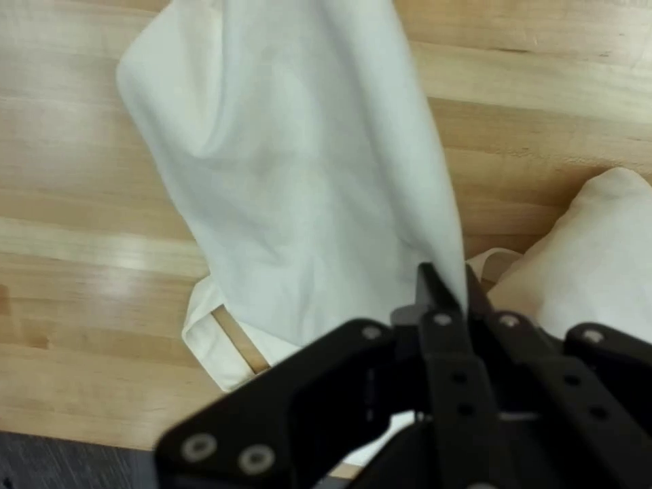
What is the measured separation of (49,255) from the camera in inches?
13.34

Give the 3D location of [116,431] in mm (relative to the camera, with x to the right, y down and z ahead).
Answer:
(-167, 150, 411)

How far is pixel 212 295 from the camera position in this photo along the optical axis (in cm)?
33.2

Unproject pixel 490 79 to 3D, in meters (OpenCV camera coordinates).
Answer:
(0.085, -0.086, 0.253)

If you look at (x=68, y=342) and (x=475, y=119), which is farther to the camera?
(x=68, y=342)

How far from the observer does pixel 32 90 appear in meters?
0.29

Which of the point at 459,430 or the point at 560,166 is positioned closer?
the point at 459,430

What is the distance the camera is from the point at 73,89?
0.934 feet

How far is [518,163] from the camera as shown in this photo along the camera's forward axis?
27.0 centimetres

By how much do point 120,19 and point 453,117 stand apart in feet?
0.59

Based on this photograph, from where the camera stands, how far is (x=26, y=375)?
39.4cm

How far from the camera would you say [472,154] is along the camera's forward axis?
10.71 inches

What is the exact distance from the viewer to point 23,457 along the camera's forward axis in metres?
2.09

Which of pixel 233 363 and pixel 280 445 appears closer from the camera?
pixel 280 445

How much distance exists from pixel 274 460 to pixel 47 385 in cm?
37.7

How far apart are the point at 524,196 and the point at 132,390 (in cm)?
31.3

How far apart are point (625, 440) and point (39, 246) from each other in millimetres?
350

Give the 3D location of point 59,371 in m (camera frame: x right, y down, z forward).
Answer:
(-0.198, 0.095, 0.387)

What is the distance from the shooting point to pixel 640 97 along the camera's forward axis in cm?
24.7

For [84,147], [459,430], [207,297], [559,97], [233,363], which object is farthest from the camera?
[233,363]

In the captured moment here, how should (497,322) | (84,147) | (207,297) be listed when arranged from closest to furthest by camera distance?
1. (497,322)
2. (84,147)
3. (207,297)

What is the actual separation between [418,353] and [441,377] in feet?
0.08

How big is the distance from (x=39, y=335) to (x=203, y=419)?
338 mm
